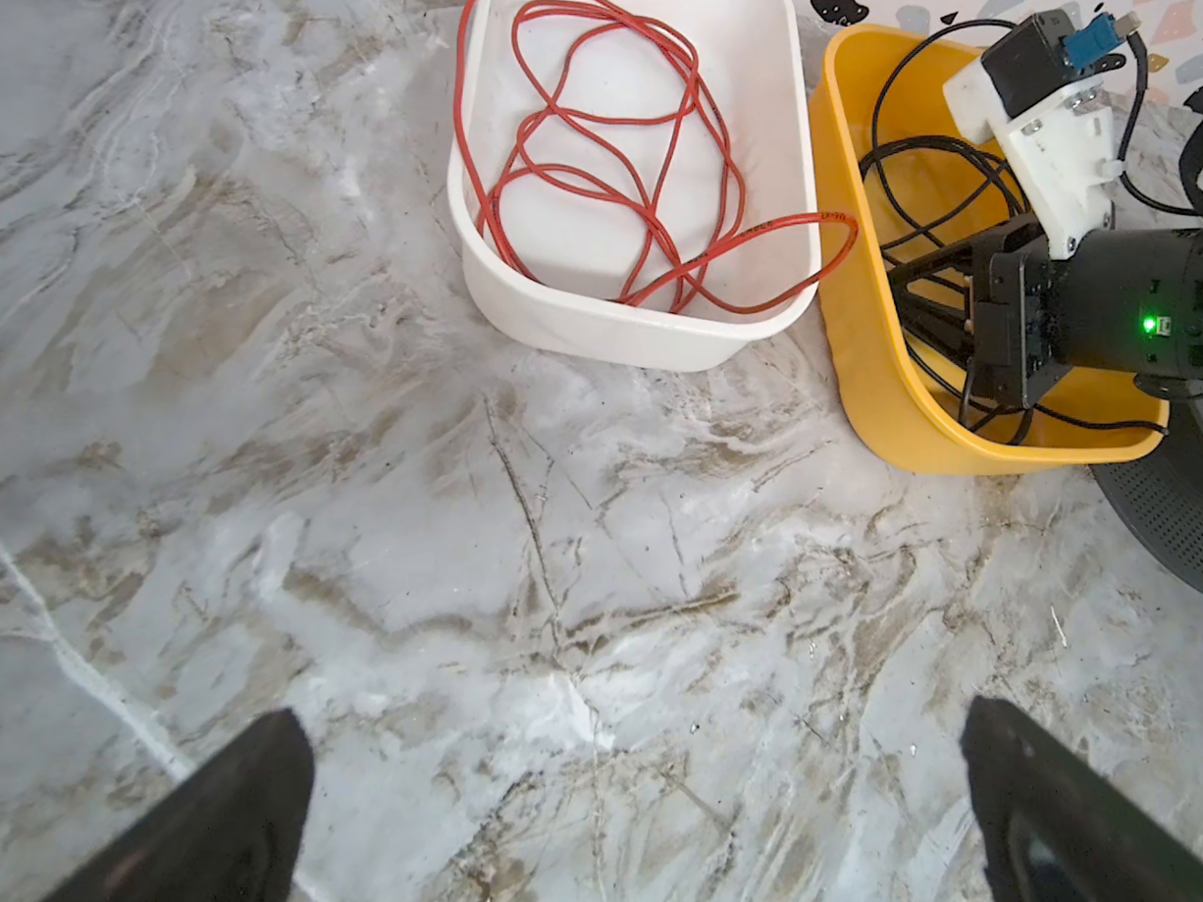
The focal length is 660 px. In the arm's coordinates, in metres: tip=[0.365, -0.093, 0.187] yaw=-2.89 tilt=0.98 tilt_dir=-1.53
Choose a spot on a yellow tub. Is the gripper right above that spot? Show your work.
Yellow tub: at (898, 404)
Spot straight below the gripper: (491, 751)
Offset right in the image: about 0.165 m
Offset up in the image: about 0.128 m
Image right, in the arm's axes = (cos(yaw), sin(yaw)) = (cos(-2.89), sin(-2.89)) = (-0.969, -0.249)
Image up, in the arm's axes = (-sin(yaw), cos(yaw)) = (0.249, -0.969)
Move = offset right * image right + offset up * image up = 0.165 * (-0.969, -0.249) + 0.128 * (0.249, -0.969) = (-0.128, -0.165) m
Target = tip + move = (0.365, -0.093) + (-0.128, -0.165) = (0.237, -0.258) m
Length of the move = sqrt((-0.128)^2 + (-0.165)^2) = 0.209 m
Lined up (within 0.02 m)? 0.209 >= 0.02, so no
